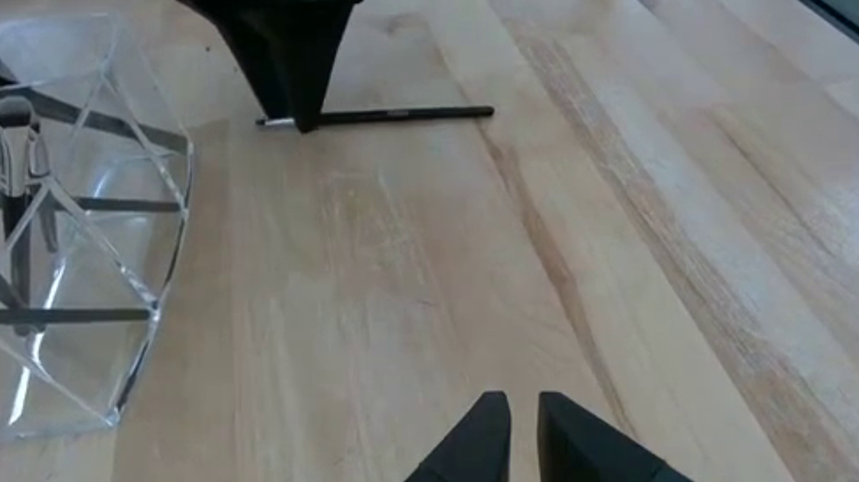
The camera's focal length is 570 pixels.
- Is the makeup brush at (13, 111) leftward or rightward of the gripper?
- left
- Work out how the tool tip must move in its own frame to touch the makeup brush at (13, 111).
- left 13.3 cm / up 5.4 cm / forward 6.7 cm
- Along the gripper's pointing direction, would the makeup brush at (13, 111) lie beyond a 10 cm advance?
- no
